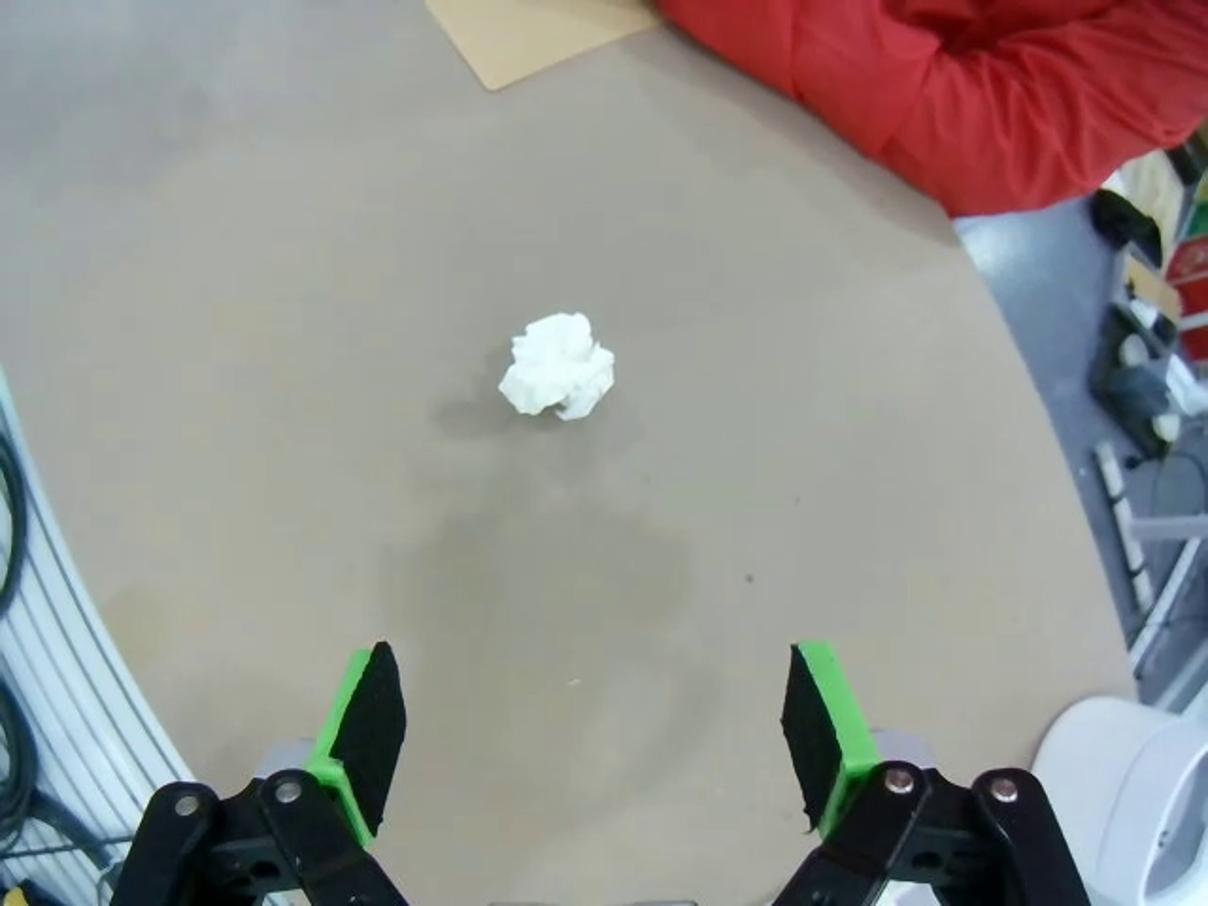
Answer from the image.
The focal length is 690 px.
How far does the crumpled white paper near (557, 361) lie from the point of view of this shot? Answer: approx. 33.2 cm
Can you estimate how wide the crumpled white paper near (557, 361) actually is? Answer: approx. 5.0 cm
